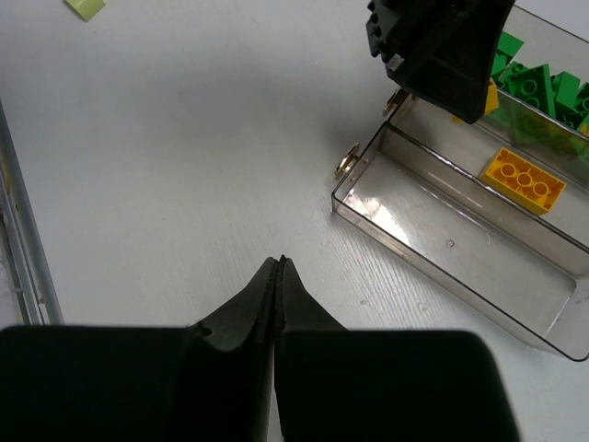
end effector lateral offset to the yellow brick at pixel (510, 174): Right 20.6cm.
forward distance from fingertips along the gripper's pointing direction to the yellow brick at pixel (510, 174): 16.8cm.
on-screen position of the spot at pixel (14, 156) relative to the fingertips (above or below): Above.
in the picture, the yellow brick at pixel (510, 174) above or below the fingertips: Above.
